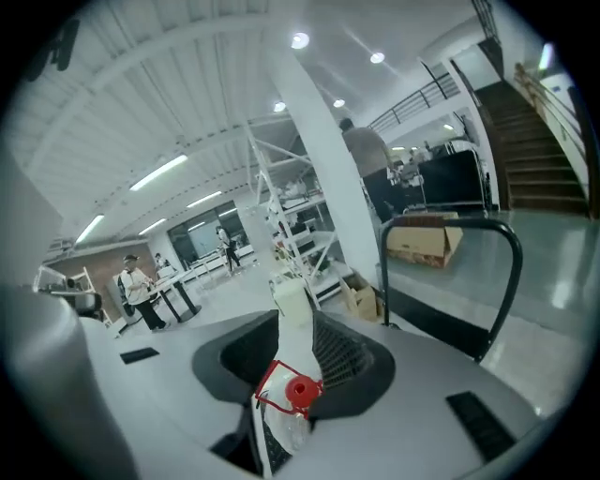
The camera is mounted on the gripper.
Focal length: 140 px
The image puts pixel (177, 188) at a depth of 3.2 m.
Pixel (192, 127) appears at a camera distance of 1.6 m.
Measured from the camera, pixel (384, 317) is 0.6 m away.
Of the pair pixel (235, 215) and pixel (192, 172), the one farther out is pixel (235, 215).
